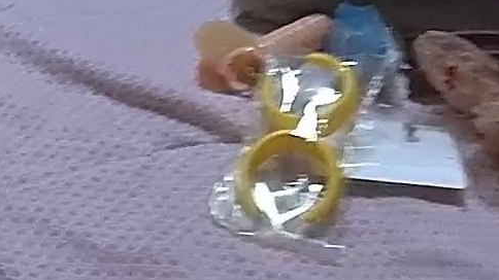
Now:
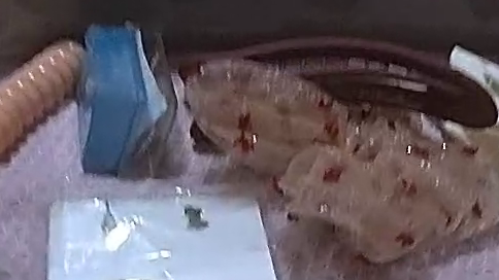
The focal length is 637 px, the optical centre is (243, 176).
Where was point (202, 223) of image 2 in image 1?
[416, 137]
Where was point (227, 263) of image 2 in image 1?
[431, 163]
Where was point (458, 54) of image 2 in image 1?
out of view
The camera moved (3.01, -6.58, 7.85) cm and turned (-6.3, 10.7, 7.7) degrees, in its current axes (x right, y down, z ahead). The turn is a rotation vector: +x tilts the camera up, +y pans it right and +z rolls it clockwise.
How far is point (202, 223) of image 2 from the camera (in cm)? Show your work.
Same point in image 1: (416, 137)
Lens distortion: small
Without the rotation = (416, 137) rotated by (6.3, -10.7, -7.7) degrees = (284, 54)
Parallax in y = 54 - 223 = -169 px
Pixels from centre = 54 - 176 = -122 px
Depth = (focal length * move down - pixels from centre * move ahead) / parallax = (637 * (-6.58) - (-122) * 7.85) / (-169) = (-4191.46 - (-957.7)) / (-169) = -3233.76 / (-169) = 19.1 cm
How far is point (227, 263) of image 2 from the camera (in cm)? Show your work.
Same point in image 1: (431, 163)
Lens distortion: too large to triangulate
Depth by eye ≈ 18.3 cm
